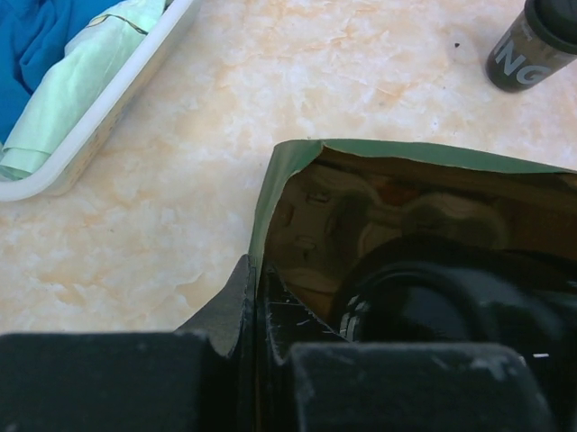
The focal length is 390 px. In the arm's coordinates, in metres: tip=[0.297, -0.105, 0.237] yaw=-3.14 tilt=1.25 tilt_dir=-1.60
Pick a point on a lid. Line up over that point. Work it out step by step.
Lid: at (572, 22)
Going straight down, the gripper lands at: (230, 326)
Gap right in the picture ≈ 0.315 m
Gap up in the picture ≈ 0.274 m
Picture right, in the arm's axes = (cos(yaw), sin(yaw)) = (cos(-3.14), sin(-3.14)) = (-1.000, -0.002)
Picture up, in the arm's axes = (-sin(yaw), cos(yaw)) = (0.002, -1.000)
Move = gap right * picture right + gap up * picture up = 0.315 * (-1.000, -0.002) + 0.274 * (0.002, -1.000) = (-0.314, -0.275) m
New position = tip + move = (0.297, -0.105) + (-0.314, -0.275) = (-0.017, -0.380) m
Length of the move = sqrt((-0.314)^2 + (-0.275)^2) = 0.417 m
Lined up to begin with (within 0.02 m)? 0.417 >= 0.02, so no
